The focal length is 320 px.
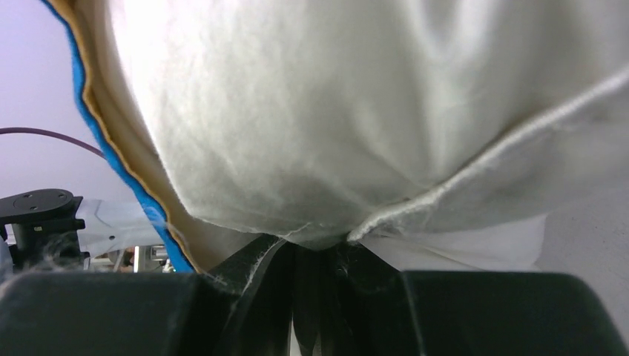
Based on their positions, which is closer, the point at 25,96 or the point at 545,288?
the point at 545,288

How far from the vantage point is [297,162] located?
8.8cm

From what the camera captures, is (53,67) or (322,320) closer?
(322,320)

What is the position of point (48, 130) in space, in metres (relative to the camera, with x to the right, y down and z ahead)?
(-0.506, -0.094, 0.609)

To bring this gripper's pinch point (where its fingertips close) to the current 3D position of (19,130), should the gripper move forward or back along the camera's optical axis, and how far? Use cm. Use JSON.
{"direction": "forward", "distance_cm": 44.1}

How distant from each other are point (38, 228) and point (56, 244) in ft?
0.09

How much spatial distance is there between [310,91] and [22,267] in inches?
18.38

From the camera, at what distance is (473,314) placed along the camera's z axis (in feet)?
0.10

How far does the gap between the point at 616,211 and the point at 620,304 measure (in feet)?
0.14

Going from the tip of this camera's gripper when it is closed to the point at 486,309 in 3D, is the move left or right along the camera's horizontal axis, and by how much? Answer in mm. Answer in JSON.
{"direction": "right", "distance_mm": 20}

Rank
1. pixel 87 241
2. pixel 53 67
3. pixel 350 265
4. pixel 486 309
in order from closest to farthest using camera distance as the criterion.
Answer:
1. pixel 486 309
2. pixel 350 265
3. pixel 87 241
4. pixel 53 67

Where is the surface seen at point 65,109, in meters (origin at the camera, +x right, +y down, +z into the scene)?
(-0.468, -0.134, 0.603)

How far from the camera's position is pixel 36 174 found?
2.076 ft

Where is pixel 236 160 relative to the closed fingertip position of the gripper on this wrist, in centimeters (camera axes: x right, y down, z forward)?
(-1.8, -2.3, -5.9)

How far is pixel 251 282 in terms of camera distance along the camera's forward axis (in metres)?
0.07

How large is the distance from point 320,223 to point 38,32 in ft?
2.29

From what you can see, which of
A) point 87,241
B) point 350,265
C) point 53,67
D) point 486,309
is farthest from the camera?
point 53,67

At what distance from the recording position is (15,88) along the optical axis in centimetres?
56.8

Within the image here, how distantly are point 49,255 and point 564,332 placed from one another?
490mm

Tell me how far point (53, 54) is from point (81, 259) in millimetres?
407

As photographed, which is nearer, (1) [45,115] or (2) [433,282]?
(2) [433,282]

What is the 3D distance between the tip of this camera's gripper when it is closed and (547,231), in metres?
0.14

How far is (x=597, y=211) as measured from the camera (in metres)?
0.16

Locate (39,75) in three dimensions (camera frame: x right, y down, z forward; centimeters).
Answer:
(-49.0, -18.8, 57.0)

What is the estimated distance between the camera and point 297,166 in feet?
0.29

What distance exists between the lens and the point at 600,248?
0.509 ft

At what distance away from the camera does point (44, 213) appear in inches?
14.49
